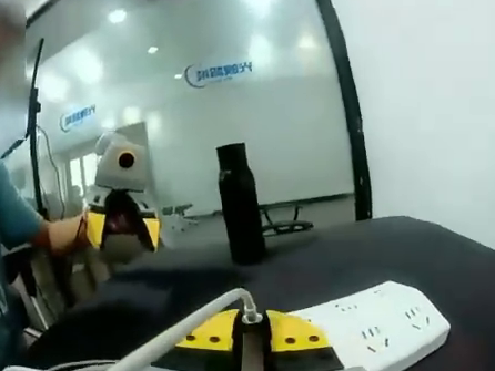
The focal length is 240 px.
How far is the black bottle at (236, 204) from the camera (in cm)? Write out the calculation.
Physical size ≈ 5.9 cm
Edges: (223, 207), (256, 201)
Apparent size = sqrt((256 - 223)^2 + (207 - 201)^2) = 34 px
Distance = focal length * physical size / apparent size = 240 * 5.9 / 34 = 41.6 cm
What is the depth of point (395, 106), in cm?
47.9
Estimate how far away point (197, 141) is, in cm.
75.9
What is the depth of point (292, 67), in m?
0.707
